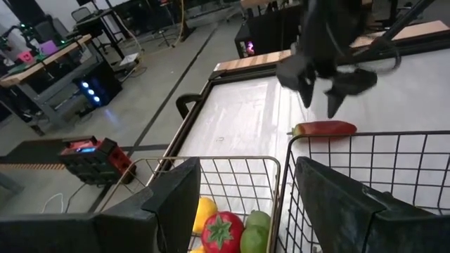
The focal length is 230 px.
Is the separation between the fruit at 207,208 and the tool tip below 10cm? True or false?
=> False
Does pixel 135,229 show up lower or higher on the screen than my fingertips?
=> Lower
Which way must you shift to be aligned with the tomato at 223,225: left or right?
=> left
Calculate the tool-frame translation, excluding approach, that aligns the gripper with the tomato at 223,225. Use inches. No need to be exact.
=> 1 left, 8 down
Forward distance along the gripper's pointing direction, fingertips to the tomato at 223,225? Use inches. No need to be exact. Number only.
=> 7
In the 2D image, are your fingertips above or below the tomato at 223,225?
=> Above
